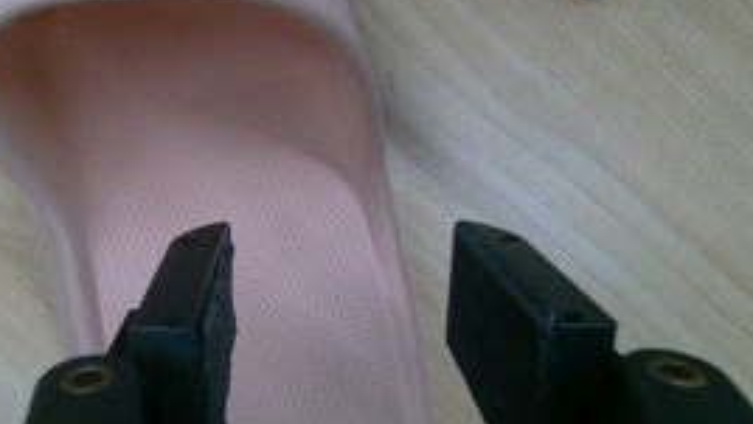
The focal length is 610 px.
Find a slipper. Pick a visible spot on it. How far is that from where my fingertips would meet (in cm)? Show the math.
Where the fingertips would meet: pixel (339, 262), depth ≈ 11.2 cm
Slipper: pixel (161, 80), depth ≈ 16.3 cm
Forward = object depth − fingertip depth = 16.3 − 11.2 = 5.1 cm
Right of the fingertips ≈ -4.3 cm
Down from the fingertips ≈ -4.6 cm
Total distance = √(forward² + right² + down²) = √(5.1² + (-4.3)² + (-4.6)²) = 8.1 cm
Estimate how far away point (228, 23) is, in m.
0.170
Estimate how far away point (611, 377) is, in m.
0.072
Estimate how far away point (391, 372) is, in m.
0.153
